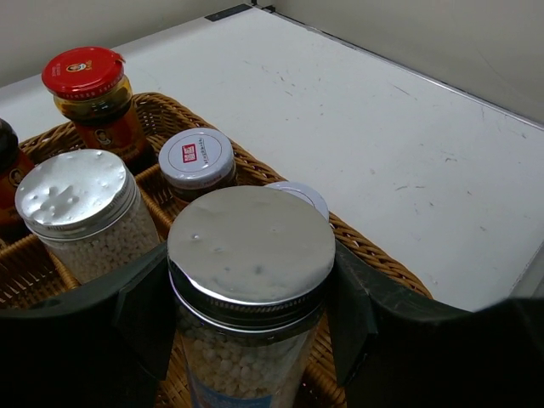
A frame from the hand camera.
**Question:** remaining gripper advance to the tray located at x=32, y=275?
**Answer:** It's 55 mm.

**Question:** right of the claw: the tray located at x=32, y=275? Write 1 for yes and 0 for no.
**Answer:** 0

